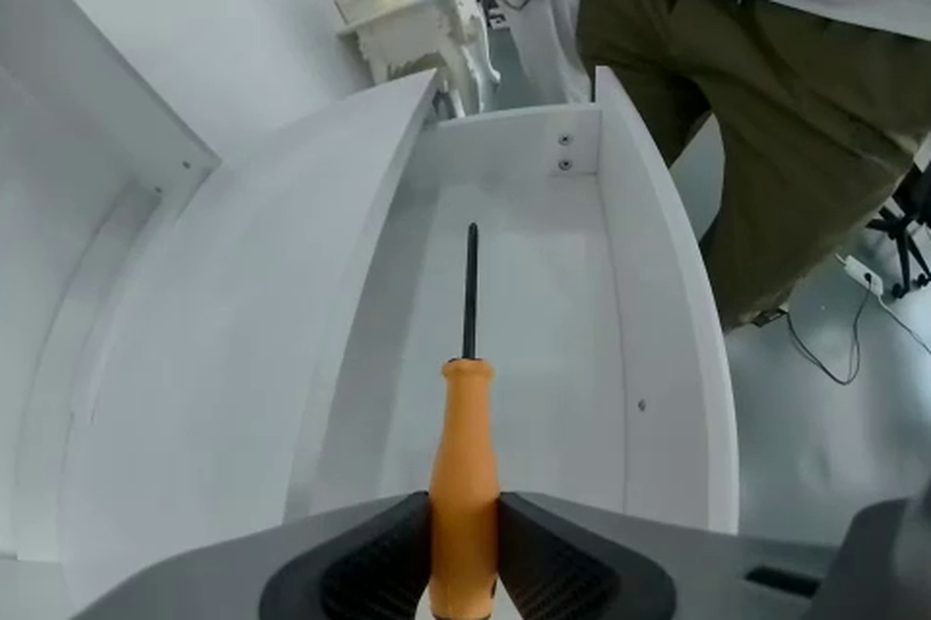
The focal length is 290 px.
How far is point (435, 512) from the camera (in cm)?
10.3
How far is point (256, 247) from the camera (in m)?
0.177
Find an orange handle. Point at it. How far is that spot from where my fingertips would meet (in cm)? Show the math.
Where the fingertips would meet: at (476, 488), depth ≈ 11.0 cm
Orange handle: at (466, 481), depth ≈ 10.3 cm
Ahead = object depth − fingertip depth = 10.3 − 11.0 = -0.7 cm
Right of the fingertips ≈ -0.4 cm
Down from the fingertips ≈ -0.6 cm
Total distance = √(ahead² + right² + down²) = √((-0.7)² + (-0.4)² + (-0.6)²) = 1.0 cm
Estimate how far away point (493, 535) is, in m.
0.101
